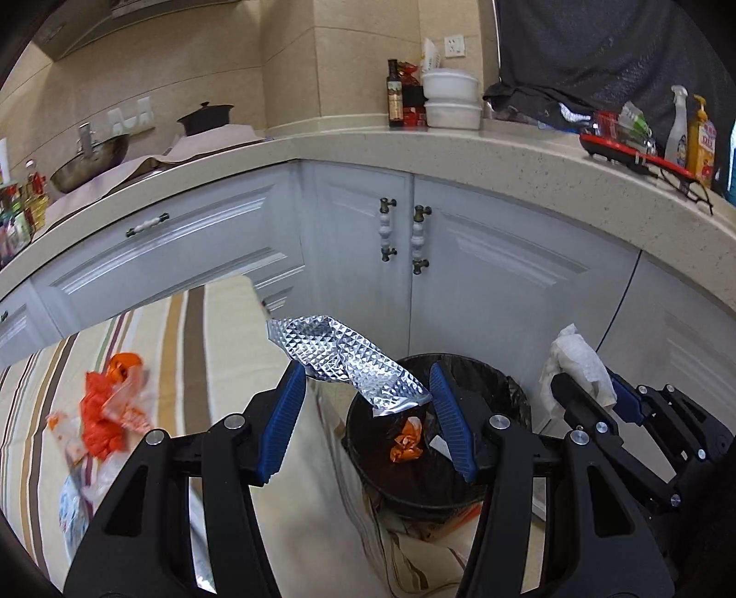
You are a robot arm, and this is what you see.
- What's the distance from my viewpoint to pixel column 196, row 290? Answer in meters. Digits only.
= 0.381
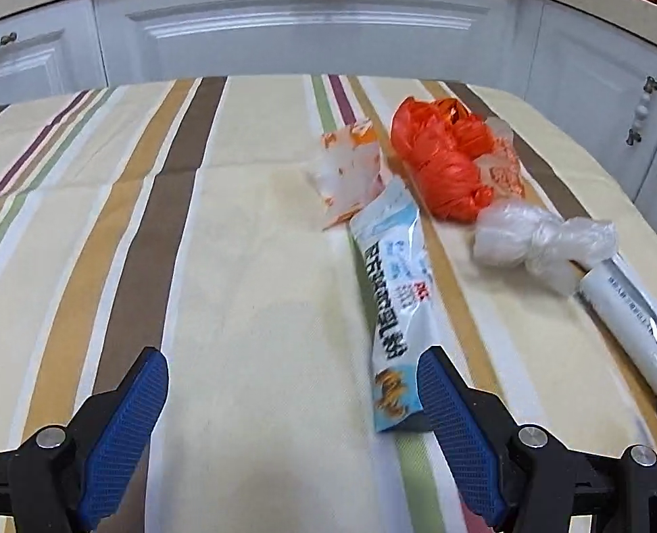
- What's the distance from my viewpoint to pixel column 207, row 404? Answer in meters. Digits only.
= 0.160
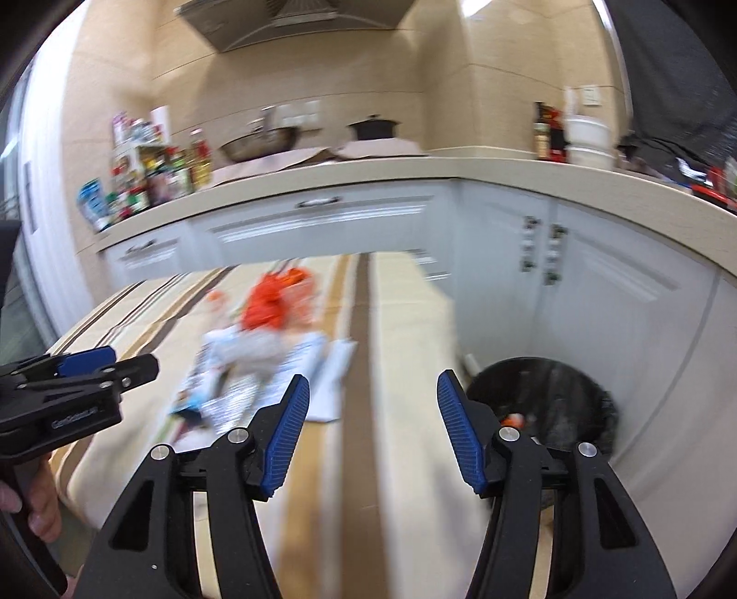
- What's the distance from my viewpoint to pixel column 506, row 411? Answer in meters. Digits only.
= 0.494
